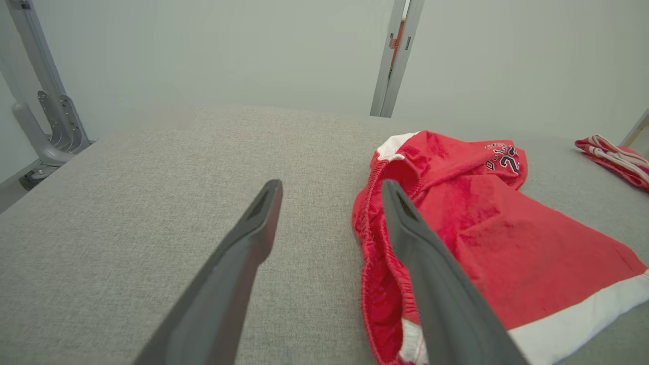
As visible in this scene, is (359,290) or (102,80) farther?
(102,80)

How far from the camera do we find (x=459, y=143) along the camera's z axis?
13.06 inches

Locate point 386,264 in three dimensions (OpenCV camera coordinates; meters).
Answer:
(0.048, 0.070, 0.190)

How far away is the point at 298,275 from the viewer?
19.8 cm

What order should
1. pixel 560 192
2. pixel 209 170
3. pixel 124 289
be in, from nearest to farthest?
pixel 124 289 → pixel 209 170 → pixel 560 192

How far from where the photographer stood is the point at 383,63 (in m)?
0.73

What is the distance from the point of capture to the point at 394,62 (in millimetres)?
731

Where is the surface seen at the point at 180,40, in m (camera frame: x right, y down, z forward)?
(-0.409, -0.377, 0.679)

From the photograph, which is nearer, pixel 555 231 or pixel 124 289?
pixel 124 289

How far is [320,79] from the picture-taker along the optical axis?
2.472 ft

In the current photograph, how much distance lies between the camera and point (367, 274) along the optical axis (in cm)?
18.1

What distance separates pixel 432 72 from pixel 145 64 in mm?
866

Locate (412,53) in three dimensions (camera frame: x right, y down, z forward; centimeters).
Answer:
(25.8, -35.4, 71.9)

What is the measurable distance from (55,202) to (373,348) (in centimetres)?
32.4

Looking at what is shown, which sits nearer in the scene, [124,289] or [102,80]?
[124,289]

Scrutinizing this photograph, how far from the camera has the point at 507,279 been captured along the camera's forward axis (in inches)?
7.94

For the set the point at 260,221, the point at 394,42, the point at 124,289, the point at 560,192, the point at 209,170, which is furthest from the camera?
the point at 394,42

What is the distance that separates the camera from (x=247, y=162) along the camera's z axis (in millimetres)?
305

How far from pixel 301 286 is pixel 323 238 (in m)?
0.05

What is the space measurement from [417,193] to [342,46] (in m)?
0.59

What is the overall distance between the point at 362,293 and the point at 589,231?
0.895 ft

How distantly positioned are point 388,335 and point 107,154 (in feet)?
1.25

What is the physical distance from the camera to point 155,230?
215mm
